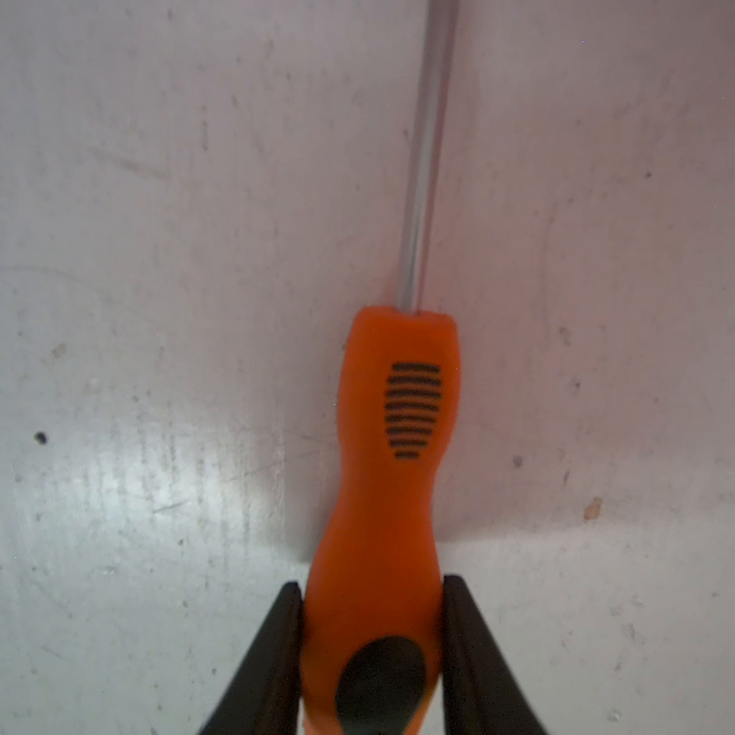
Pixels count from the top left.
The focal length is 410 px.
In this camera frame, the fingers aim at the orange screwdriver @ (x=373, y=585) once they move up.
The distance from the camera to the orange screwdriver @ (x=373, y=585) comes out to 3 in.
